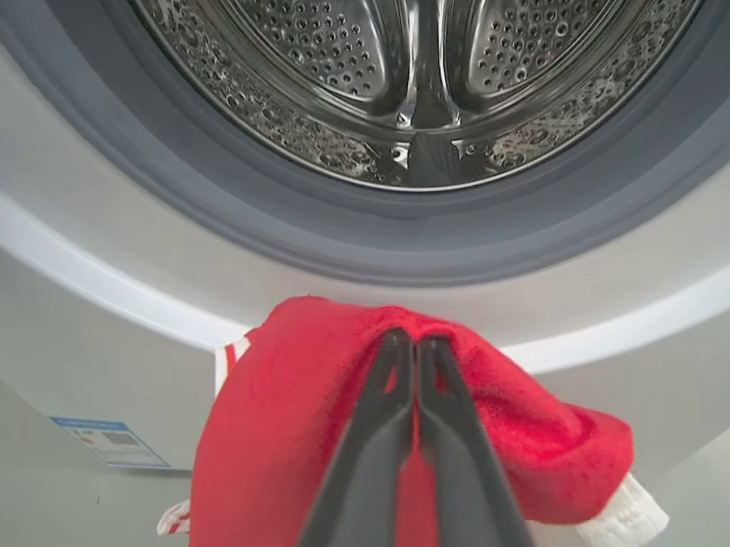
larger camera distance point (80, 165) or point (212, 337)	point (212, 337)
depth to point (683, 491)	477 mm
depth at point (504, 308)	250 mm
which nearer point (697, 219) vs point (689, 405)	point (697, 219)
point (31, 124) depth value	208 mm
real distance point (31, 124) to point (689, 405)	435 mm
